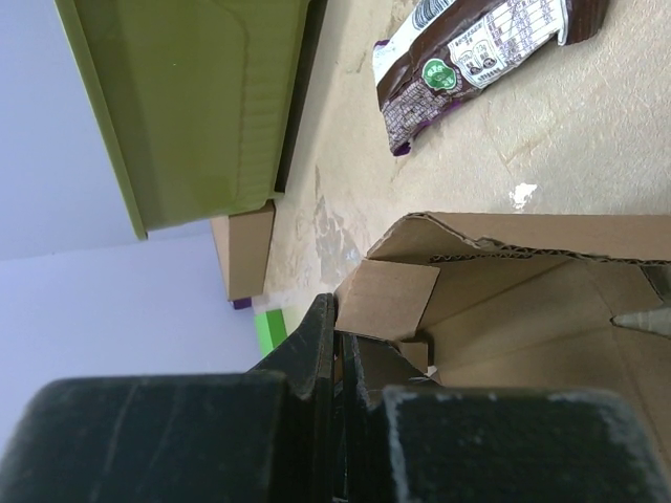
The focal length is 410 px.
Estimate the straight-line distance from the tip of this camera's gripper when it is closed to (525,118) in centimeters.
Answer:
10.0

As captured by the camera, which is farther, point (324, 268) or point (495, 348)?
point (324, 268)

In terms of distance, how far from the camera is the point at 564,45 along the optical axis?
0.123 metres

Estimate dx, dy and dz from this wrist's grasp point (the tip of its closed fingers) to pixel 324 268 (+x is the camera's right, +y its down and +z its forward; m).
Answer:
(-0.018, -0.007, 0.258)

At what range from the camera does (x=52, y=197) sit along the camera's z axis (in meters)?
0.759

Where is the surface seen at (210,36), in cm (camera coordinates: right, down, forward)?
(-9.1, -15.0, 27.7)

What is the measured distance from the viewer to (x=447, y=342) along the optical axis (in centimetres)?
22.1

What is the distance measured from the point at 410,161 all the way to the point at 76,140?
67.0cm

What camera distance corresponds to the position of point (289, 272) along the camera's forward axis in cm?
54.1

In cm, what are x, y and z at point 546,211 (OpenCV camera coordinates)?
(7.7, -1.8, 15.5)

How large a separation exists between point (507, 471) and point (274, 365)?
62mm

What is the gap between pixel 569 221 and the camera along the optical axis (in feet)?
0.304

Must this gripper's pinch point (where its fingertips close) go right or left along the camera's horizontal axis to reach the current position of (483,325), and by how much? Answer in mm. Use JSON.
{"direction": "right", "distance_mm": 66}

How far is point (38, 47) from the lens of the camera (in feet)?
1.780

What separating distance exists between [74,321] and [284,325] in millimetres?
505

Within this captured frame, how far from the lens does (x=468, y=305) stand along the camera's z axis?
19.2 cm

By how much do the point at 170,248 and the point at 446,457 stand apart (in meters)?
1.031

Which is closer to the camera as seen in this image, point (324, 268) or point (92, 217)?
point (324, 268)

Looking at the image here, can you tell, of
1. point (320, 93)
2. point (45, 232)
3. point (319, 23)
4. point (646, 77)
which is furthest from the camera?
point (45, 232)

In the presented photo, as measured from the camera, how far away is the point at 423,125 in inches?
7.86

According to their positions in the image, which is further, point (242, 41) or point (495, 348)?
point (242, 41)

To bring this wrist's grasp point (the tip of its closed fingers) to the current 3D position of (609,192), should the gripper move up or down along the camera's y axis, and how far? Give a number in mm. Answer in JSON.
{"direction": "up", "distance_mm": 39}

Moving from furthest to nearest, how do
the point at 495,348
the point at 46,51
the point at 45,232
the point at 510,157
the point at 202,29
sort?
the point at 45,232
the point at 46,51
the point at 202,29
the point at 495,348
the point at 510,157

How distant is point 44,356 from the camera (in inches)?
30.98

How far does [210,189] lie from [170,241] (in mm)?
630

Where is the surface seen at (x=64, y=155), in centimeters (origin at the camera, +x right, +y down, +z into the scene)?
(-47.5, -17.4, 69.3)

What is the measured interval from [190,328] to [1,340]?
34.4 centimetres
